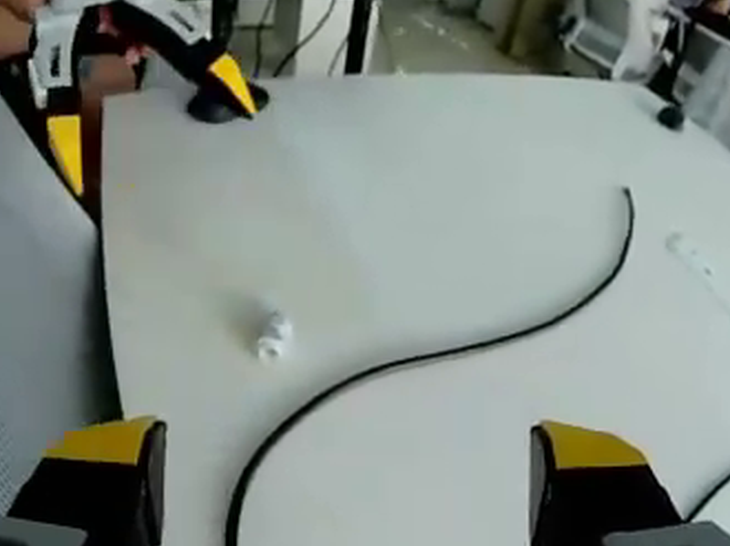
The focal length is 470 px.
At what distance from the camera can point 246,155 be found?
0.456m

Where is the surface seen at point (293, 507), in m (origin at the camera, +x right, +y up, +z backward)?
(-0.037, -0.132, -0.236)

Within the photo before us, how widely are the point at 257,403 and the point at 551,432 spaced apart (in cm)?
21.0

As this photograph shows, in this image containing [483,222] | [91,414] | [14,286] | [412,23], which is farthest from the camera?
[412,23]

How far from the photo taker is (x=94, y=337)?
0.997 ft

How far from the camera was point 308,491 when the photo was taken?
0.804 ft

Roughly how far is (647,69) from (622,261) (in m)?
2.622

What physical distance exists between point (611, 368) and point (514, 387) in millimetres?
98

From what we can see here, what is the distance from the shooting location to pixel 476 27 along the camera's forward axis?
3.625 meters

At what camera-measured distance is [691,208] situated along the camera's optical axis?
0.568 meters

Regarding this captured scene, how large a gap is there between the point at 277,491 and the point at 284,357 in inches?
3.71

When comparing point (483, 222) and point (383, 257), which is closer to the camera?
point (383, 257)

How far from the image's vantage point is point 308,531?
0.746 ft

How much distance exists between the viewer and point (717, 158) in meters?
0.762

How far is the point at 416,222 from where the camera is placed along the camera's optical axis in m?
0.430

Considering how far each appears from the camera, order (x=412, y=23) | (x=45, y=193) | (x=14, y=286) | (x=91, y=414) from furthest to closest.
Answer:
1. (x=412, y=23)
2. (x=45, y=193)
3. (x=91, y=414)
4. (x=14, y=286)

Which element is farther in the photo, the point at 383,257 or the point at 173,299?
the point at 383,257

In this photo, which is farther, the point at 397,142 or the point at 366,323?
the point at 397,142

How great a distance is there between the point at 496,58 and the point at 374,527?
3.458m

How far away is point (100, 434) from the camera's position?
0.291ft

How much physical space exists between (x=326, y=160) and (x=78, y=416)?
343 mm

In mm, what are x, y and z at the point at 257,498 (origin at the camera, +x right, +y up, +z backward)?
(-56, -128, -236)

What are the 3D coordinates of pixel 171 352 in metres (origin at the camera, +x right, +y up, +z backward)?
(-0.126, -0.056, -0.289)
